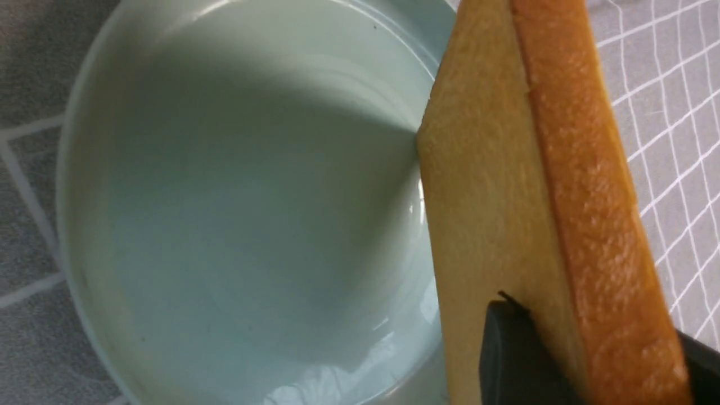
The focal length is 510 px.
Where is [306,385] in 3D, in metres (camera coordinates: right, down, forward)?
(-0.021, 0.064, 0.183)

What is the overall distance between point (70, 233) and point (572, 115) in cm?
12.1

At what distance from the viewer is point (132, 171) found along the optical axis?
0.15 m

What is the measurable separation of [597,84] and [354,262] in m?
0.12

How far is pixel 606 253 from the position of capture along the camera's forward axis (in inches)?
3.35

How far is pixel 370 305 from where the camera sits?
205mm

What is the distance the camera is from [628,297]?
0.271ft

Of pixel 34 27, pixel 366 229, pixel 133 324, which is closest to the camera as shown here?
pixel 34 27

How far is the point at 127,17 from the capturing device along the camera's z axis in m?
0.14

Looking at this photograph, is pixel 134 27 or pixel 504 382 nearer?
pixel 504 382

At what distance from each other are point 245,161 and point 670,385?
13.3 centimetres

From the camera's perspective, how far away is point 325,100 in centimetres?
19.1

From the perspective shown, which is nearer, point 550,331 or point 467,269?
point 550,331

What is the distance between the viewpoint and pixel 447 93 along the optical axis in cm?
15.5

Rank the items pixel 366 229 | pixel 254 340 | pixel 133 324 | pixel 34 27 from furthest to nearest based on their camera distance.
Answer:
pixel 366 229, pixel 254 340, pixel 133 324, pixel 34 27

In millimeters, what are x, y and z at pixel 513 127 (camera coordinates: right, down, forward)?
(30, -16, 102)

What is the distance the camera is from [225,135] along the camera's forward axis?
0.17 metres

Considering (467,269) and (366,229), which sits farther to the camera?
(366,229)

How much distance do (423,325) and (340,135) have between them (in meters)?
0.09

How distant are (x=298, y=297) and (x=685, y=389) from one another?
0.12 metres

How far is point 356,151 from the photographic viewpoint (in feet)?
0.66

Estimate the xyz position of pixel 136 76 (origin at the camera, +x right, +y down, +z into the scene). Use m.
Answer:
(-0.065, -0.038, 0.146)

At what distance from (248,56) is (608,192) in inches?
4.90
